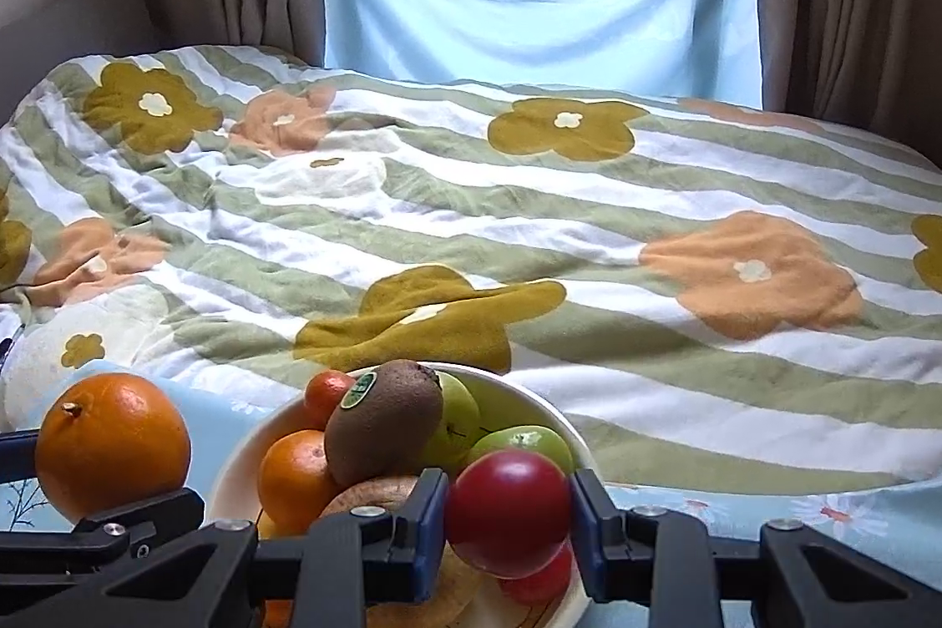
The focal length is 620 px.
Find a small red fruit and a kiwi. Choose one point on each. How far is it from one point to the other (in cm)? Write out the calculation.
Small red fruit: at (507, 510), depth ≈ 12.5 cm
Kiwi: at (382, 427), depth ≈ 26.1 cm
Gap across the image ≈ 5.3 cm
Depth gap = 26.1 - 12.5 = 13.6 cm
Distance = sqrt(gap across the image^2 + depth gap^2) = sqrt(5.3^2 + 13.6^2) = 14.6 cm
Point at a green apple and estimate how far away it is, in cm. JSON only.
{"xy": [461, 420], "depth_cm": 30.8}
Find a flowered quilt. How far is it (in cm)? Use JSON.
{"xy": [748, 303], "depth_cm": 68.1}
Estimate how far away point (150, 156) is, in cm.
102.0
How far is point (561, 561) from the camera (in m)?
0.261
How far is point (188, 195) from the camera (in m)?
0.988
